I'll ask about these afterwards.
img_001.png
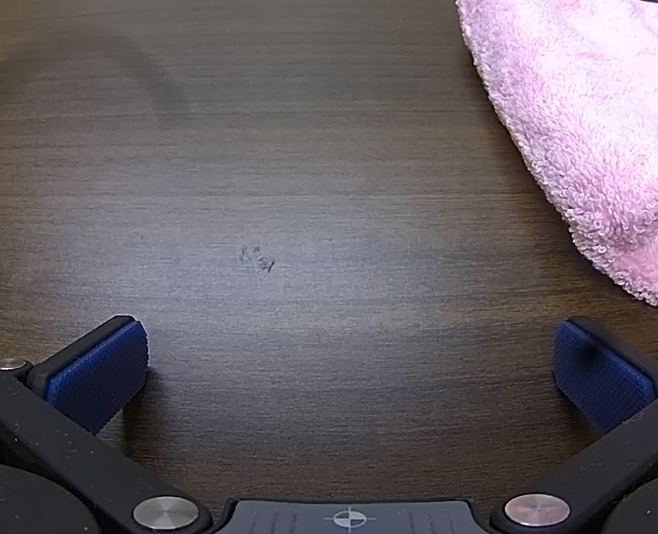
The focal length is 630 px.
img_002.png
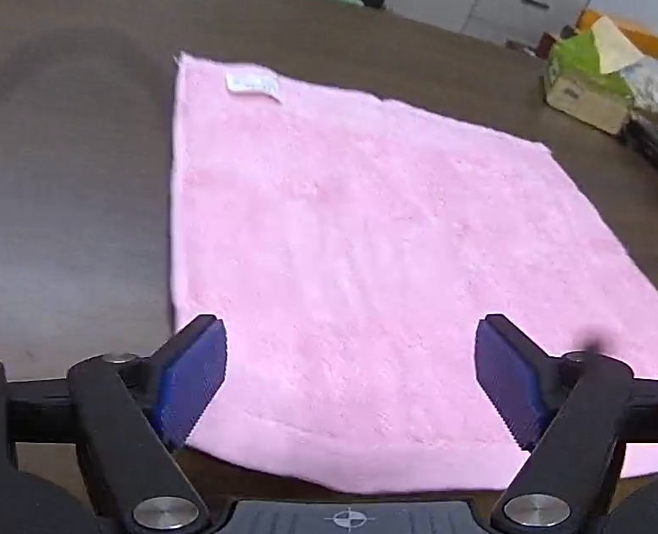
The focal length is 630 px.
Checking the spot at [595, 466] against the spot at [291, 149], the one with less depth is the spot at [595, 466].
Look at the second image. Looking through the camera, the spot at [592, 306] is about 13.9 in away.
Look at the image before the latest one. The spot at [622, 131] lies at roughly 6.3 in from the camera.
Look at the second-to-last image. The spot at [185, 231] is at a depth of 7.5 in.
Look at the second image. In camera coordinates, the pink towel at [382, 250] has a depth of 12.9 in.
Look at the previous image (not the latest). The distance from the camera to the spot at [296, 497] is 5.2 in.
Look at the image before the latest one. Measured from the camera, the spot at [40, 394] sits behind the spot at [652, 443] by 1.0 in.
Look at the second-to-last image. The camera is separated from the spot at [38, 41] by 11.5 in.
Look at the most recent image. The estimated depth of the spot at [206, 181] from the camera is 12.8 in.
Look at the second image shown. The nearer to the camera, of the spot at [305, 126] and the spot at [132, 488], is the spot at [132, 488].
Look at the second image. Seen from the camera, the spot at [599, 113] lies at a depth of 25.4 in.
